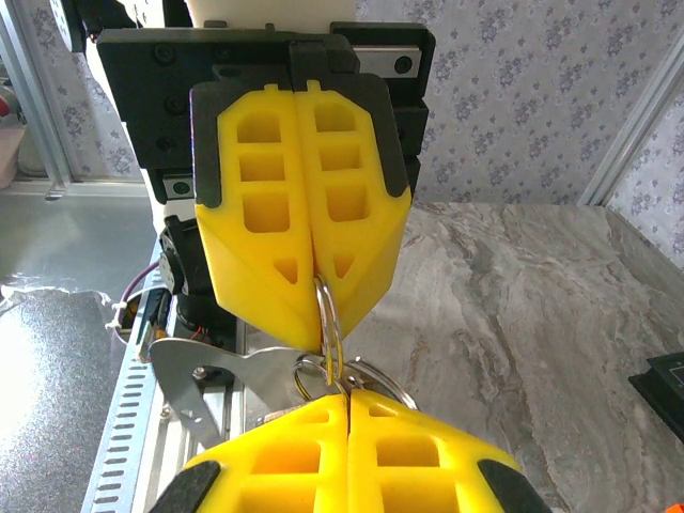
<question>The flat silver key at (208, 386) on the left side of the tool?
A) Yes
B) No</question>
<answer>A) Yes</answer>
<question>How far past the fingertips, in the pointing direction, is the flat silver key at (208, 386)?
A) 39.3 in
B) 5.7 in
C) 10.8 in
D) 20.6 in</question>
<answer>C) 10.8 in</answer>
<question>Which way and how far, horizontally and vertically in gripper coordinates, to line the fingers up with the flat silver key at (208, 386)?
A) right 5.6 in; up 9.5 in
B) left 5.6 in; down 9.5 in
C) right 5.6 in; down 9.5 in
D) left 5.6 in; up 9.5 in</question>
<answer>B) left 5.6 in; down 9.5 in</answer>
